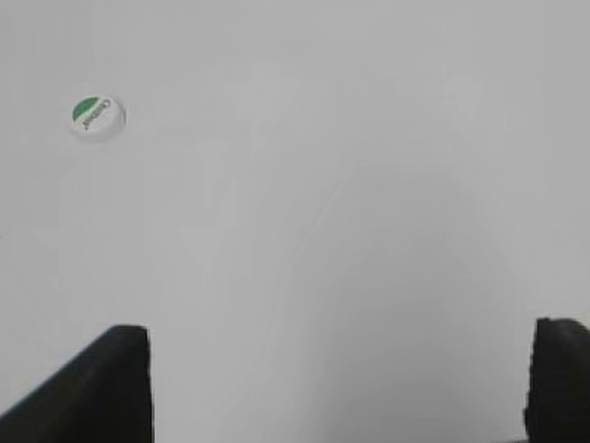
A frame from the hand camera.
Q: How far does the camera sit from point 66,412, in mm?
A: It's about 92 mm away.
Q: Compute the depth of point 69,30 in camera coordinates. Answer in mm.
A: 489 mm.
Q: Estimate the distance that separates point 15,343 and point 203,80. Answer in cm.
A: Around 18.5 cm, point to point.
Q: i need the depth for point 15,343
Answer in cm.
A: It's about 38.2 cm away.
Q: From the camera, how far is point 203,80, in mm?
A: The camera is 458 mm from point 203,80.
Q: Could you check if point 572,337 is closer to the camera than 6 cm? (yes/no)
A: No
